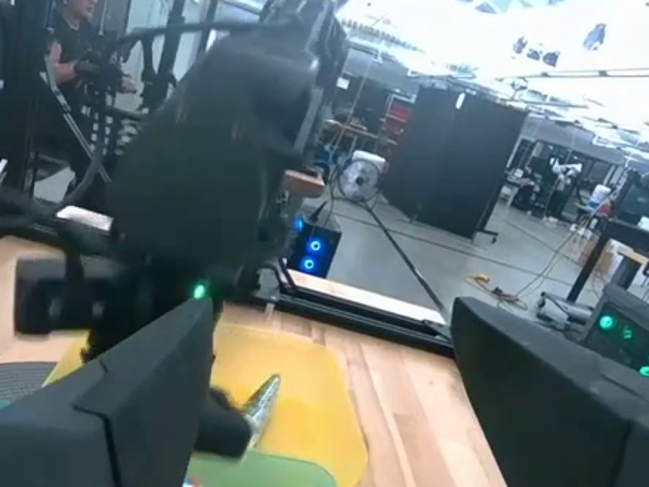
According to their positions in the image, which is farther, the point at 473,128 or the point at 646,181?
the point at 473,128

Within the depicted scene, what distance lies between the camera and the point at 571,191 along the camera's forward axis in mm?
5505

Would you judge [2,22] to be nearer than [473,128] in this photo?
Yes

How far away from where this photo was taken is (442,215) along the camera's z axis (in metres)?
5.720

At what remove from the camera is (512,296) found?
432.4 centimetres

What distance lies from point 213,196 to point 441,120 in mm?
5682

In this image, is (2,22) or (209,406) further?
(2,22)

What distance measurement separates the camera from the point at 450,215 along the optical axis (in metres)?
5.717

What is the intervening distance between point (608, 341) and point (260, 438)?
11.440 ft

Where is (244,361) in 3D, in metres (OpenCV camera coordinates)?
(-0.089, 0.131, 0.524)

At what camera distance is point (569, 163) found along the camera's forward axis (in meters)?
5.498

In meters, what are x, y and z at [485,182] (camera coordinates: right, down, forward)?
(1.844, -0.699, 5.603)

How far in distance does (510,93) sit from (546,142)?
69.1cm

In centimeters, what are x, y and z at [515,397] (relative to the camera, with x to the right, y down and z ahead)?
(3.3, 2.7, 8.5)

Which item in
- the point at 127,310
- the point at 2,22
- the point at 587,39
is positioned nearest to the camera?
the point at 127,310

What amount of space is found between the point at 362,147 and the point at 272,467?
5569 mm

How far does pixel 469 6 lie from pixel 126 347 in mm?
6149

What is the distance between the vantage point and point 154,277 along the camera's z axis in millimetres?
245

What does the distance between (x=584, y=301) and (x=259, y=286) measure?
4.440m

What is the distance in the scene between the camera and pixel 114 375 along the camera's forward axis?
0.066 meters

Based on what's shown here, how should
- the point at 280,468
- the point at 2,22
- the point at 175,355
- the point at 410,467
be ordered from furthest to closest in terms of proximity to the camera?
the point at 2,22 → the point at 410,467 → the point at 280,468 → the point at 175,355

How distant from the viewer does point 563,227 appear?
18.310 ft

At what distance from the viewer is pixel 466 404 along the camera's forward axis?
2.163 ft
